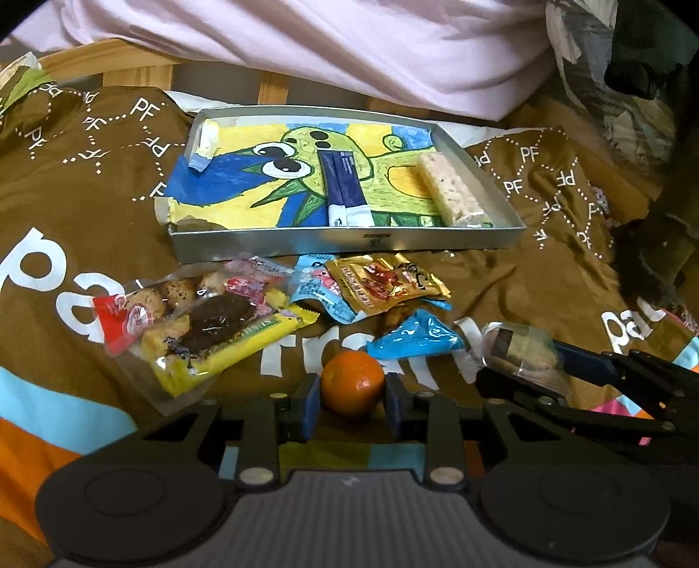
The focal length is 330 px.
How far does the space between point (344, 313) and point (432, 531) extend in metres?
0.182

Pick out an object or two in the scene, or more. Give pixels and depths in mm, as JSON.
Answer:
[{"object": "shallow silver metal tray", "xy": [350, 238], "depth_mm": 261}]

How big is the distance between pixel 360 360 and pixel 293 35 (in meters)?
0.450

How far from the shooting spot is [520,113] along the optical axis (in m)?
0.521

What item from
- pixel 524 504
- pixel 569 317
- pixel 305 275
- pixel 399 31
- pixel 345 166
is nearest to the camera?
pixel 524 504

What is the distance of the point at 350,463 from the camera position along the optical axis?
13.3 cm

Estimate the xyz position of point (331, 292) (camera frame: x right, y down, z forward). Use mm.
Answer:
(-15, -8, 232)

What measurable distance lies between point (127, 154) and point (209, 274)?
0.623 feet

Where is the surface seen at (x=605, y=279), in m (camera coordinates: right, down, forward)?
(0.340, -0.032, 0.336)

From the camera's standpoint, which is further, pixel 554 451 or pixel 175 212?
pixel 175 212

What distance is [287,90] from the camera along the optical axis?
417mm

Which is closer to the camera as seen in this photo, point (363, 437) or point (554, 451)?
point (554, 451)

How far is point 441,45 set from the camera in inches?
16.48

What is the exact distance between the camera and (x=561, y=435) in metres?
0.067

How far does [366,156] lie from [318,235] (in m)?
0.202

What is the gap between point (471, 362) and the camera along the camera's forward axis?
0.217 metres

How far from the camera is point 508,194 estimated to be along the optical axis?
42.1cm

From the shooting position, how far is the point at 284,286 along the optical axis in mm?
221
